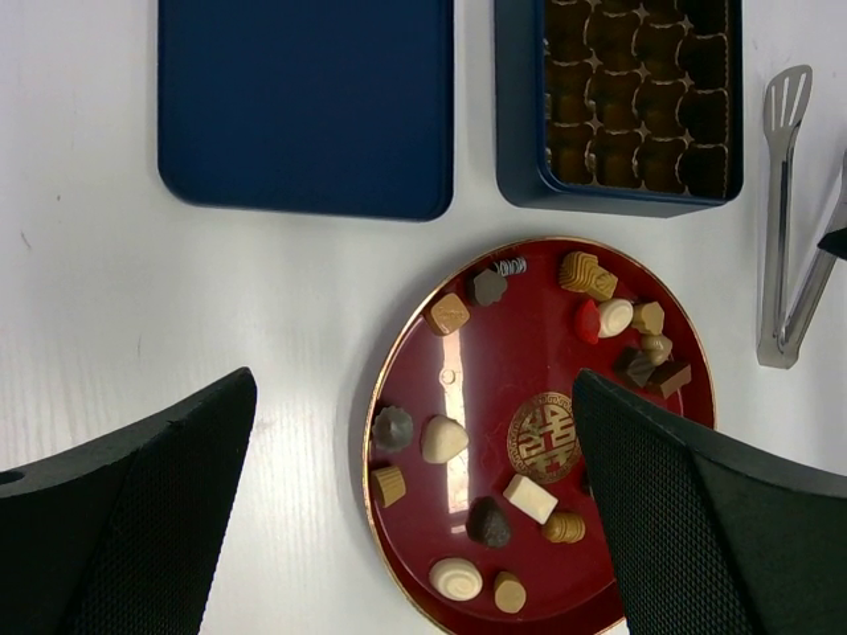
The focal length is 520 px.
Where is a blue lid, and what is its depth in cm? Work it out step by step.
Location: (301, 106)
Opposite edges: (159, 110), (451, 110)
Apparent size = 451 − 159 = 292 px
True size ≈ 19.0 cm
Depth = focal length × true size ÷ apparent size = 520 × 19.0 ÷ 292 = 33.8 cm
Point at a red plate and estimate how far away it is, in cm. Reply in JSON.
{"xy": [498, 376], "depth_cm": 38.1}
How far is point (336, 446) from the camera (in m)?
0.34
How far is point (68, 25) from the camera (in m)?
0.29
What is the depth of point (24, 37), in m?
0.28
